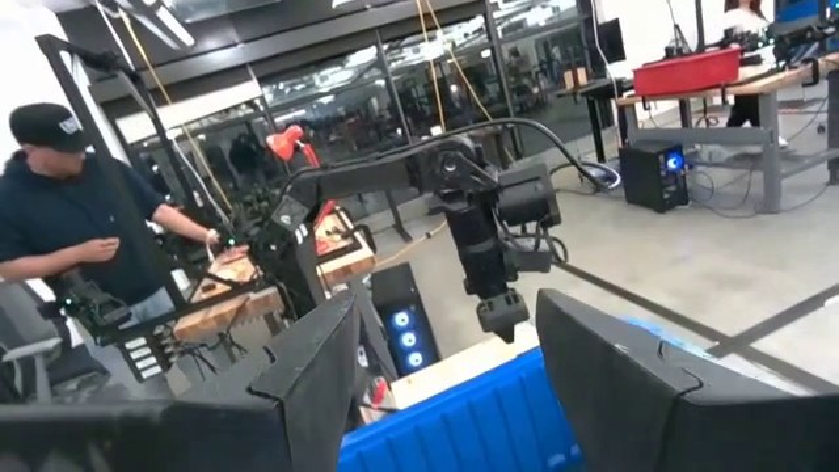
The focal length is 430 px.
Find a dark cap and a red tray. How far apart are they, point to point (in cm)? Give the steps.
Dark cap: at (45, 125), depth ≈ 141.7 cm
Red tray: at (695, 72), depth ≈ 282.7 cm
Offset in the image plane ≈ 318.6 cm
Depth offset = 282.7 - 141.7 = 141.0 cm
Distance = √(offset in the image plane² + depth offset²) = √(318.6² + 141.0²) = 348.4 cm
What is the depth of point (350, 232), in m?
2.023
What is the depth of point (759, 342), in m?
1.729
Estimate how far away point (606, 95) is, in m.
3.671
